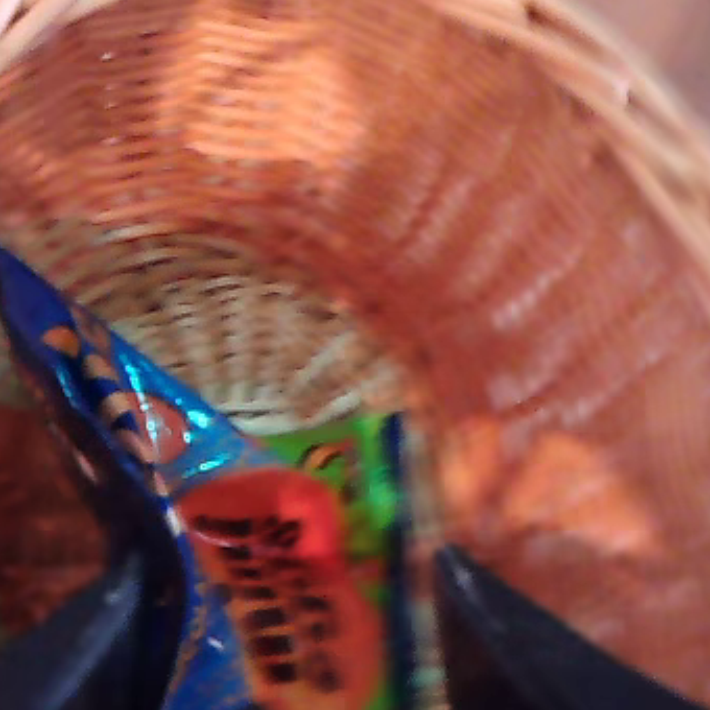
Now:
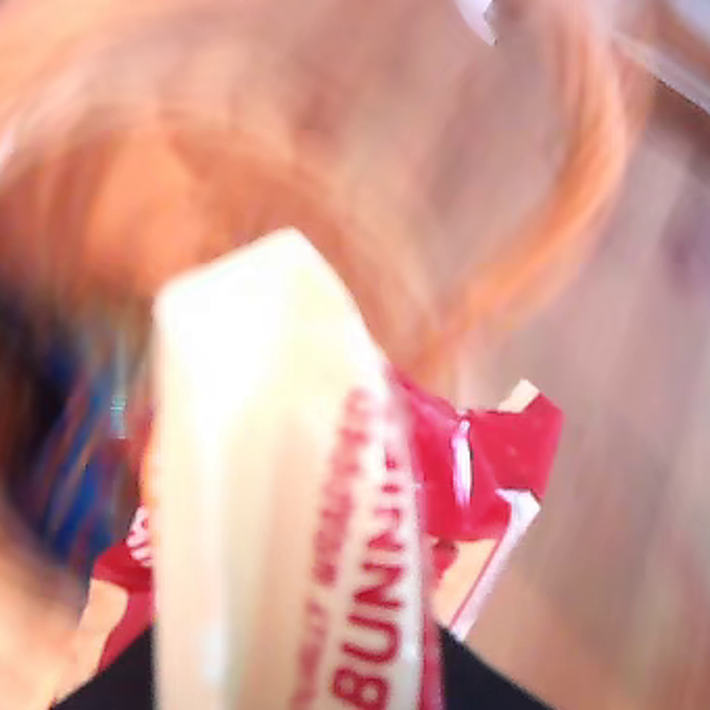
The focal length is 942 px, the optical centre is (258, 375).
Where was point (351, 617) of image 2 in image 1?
moved
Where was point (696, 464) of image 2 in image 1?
out of view
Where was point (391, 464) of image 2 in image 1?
moved
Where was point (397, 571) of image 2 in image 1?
moved
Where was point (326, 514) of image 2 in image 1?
moved
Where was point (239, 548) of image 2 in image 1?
moved
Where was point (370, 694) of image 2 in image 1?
moved
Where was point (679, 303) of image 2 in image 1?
out of view
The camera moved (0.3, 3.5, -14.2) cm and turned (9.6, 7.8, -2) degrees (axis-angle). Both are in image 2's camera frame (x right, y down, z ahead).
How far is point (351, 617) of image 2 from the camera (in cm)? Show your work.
Match in image 1: it moved, so can't triangulate
Depth by eye ≈ 7.0 cm
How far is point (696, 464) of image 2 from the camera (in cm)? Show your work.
Match in image 1: out of view, so can't triangulate
Depth by eye ≈ 47.6 cm
